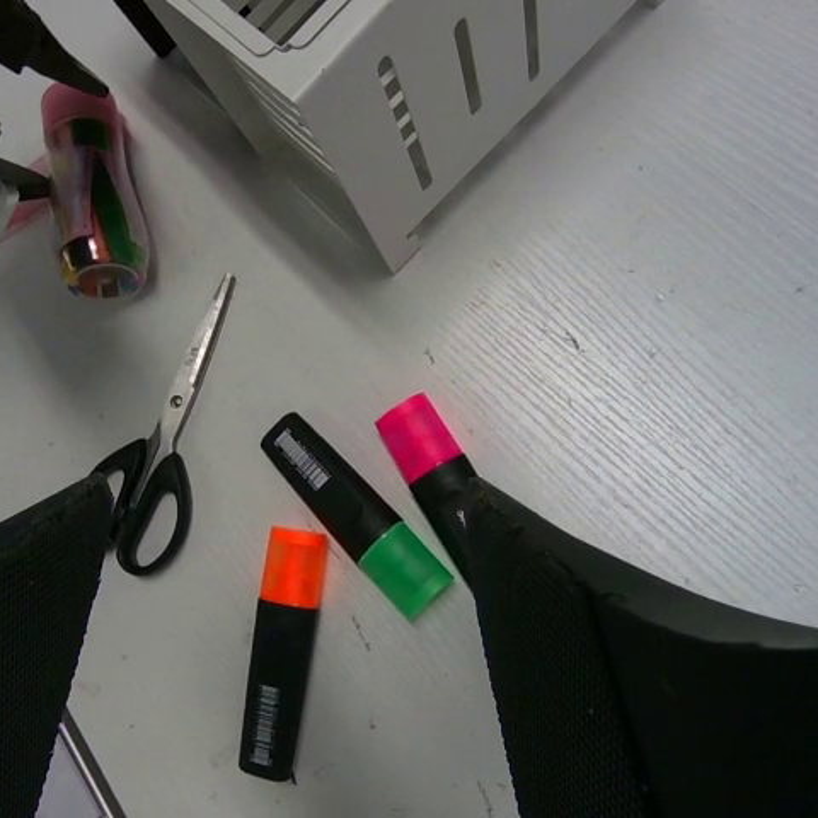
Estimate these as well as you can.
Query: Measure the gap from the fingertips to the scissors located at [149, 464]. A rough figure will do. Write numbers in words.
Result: Two hundred six millimetres.
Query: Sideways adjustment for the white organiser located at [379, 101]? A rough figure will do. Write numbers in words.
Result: Right by twenty-seven millimetres.
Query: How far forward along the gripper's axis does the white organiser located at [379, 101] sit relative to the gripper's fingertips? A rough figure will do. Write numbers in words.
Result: One hundred forty-four millimetres.
